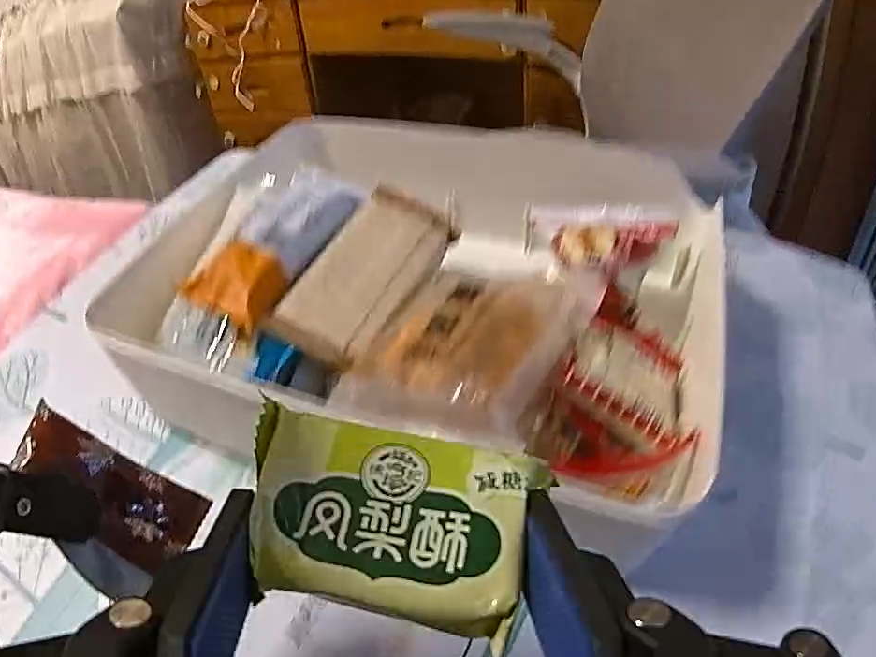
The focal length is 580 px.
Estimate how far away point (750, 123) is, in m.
0.50
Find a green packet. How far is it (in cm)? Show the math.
Location: (383, 520)
Endpoints: (255, 490), (522, 562)
Size in pixels = √((522 - 255)² + (562 - 490)²) = 277 px
Actual size ≈ 5.5 cm
Distance = focal length · actual size / size in pixels = 580 · 5.5 / 277 = 11.5 cm
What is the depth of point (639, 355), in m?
0.27
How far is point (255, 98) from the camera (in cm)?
129.5
